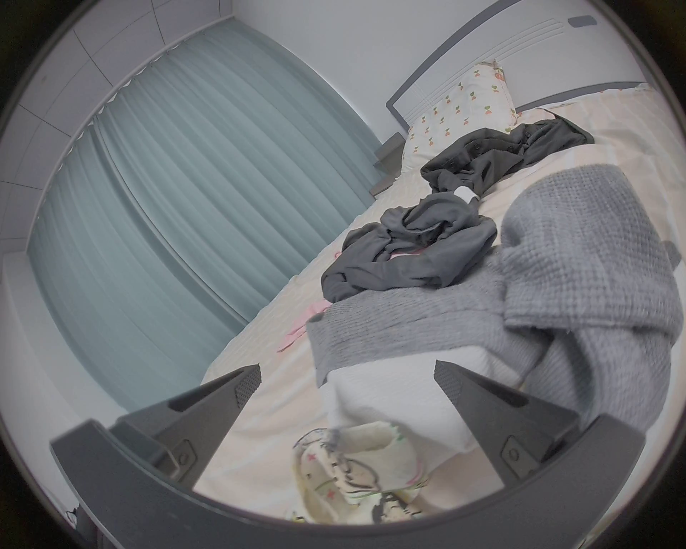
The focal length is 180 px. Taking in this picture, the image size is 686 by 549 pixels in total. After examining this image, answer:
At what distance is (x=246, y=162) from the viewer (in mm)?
1015

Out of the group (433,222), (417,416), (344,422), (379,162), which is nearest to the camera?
(417,416)

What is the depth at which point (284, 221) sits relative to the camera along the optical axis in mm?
1159

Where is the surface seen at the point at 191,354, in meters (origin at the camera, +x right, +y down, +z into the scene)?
(-1.080, 0.568, 1.031)

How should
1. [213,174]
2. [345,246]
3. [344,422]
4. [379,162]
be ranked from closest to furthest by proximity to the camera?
[344,422]
[345,246]
[213,174]
[379,162]

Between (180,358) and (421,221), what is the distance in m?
1.642

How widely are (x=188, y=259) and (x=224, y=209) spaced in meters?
0.399

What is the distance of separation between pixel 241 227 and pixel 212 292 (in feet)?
1.526

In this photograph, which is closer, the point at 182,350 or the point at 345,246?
the point at 345,246

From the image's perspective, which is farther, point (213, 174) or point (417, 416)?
point (213, 174)

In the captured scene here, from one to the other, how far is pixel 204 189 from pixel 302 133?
773 millimetres

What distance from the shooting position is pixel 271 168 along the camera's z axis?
3.542 ft

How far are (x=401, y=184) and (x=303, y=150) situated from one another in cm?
78.1

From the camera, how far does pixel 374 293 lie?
0.603ft

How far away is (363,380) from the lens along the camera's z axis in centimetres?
11.8

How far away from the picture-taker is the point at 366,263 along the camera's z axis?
22.3 cm

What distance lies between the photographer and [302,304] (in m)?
0.509

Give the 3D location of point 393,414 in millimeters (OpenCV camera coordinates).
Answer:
(31, 82, 92)

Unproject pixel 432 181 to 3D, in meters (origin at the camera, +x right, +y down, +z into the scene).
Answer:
(0.143, -0.149, 0.258)

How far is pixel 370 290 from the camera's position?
0.671 feet

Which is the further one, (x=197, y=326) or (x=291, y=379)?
(x=197, y=326)

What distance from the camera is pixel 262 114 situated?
98.3 centimetres

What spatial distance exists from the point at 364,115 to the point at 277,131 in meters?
0.687
